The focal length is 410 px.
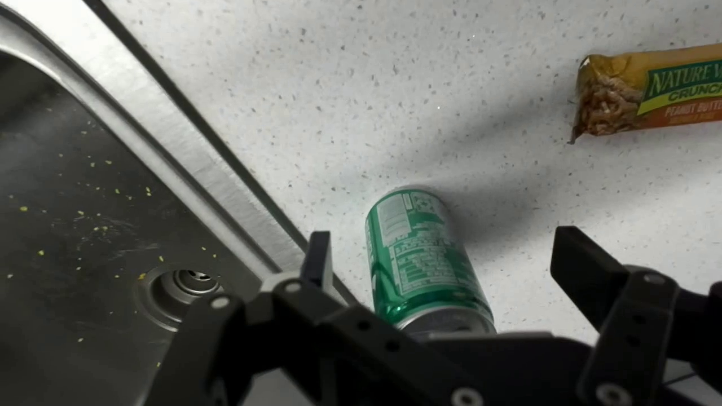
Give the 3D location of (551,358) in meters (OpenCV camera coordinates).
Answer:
(0.041, 0.034, 0.091)

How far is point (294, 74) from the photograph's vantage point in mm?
229

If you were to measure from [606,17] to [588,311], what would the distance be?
0.168 meters

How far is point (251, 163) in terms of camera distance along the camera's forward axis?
259 millimetres

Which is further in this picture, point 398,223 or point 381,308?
point 398,223

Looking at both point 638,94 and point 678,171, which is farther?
point 678,171

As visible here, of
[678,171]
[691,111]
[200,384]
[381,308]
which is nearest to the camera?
[200,384]

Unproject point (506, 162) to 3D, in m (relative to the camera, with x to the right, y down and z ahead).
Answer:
(0.092, -0.027, 0.267)

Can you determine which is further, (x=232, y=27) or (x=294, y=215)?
(x=294, y=215)

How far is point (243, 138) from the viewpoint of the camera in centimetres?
25.0

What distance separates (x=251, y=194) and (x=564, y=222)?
0.722 feet

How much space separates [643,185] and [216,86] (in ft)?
0.932

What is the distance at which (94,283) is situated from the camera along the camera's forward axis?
14.03 inches

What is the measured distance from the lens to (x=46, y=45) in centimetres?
21.6

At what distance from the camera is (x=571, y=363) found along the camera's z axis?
89 millimetres

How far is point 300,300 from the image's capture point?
4.35 inches

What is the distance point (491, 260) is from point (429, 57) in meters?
0.162

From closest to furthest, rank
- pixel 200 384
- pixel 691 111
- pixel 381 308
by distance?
pixel 200 384, pixel 381 308, pixel 691 111

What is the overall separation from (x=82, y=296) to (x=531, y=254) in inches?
14.96

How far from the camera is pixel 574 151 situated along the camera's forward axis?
26.5 centimetres

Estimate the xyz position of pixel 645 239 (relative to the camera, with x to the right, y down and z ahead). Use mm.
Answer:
(211, 27, 311)

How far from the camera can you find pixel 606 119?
23.4 centimetres

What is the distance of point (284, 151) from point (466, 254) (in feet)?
0.411
